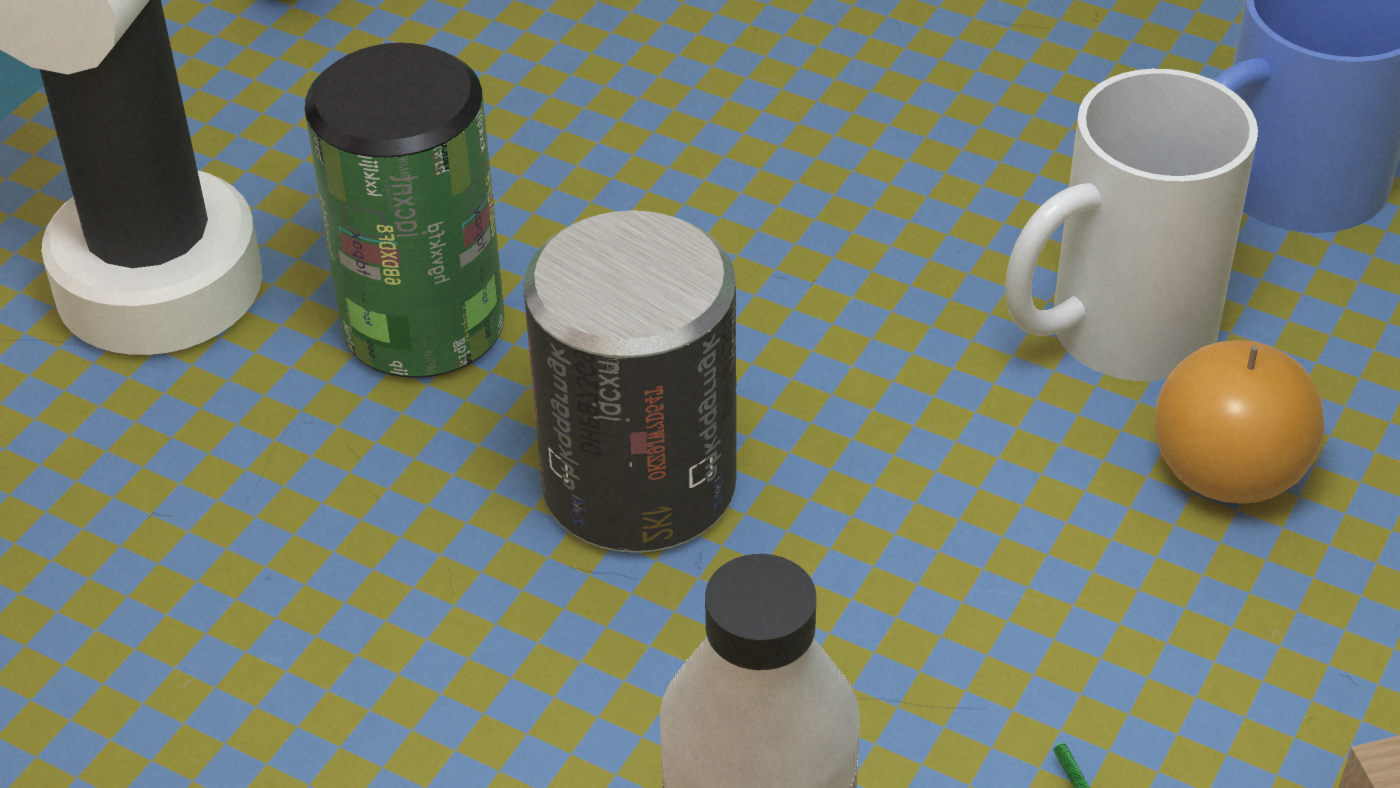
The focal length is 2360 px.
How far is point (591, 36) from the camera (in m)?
1.100
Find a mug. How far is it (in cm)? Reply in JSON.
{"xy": [1142, 224], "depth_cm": 88.0}
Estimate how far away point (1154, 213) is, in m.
0.875
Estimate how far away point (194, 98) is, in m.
1.071
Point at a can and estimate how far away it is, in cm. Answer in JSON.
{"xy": [407, 207], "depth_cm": 87.5}
